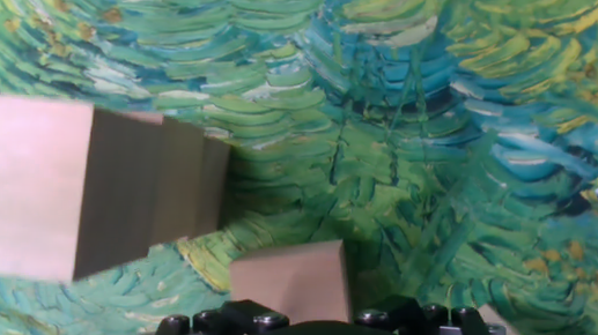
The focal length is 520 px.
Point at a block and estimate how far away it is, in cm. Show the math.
Position in the image: (292, 277)
Endpoints: (232, 290), (346, 281)
Apparent size = √((346 − 232)² + (290 − 281)²) = 114 px
Actual size ≈ 5.9 cm
Distance from the camera = focal length × actual size / apparent size = 520 × 5.9 / 114 = 26.9 cm
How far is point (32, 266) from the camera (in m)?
0.162
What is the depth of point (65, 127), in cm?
16.4
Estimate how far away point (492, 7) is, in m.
0.327
